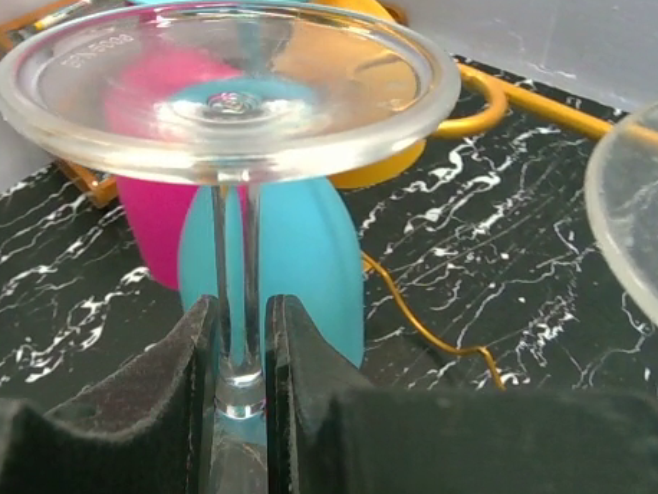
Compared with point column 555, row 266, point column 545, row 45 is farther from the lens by 174 mm.
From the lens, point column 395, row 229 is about 553 mm away.
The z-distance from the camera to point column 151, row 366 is 90 mm.
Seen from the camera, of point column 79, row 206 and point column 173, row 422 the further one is point column 79, row 206.
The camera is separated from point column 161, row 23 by 128 mm.
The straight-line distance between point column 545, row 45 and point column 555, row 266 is 313 mm.
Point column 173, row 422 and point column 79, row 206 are 615 mm apart.
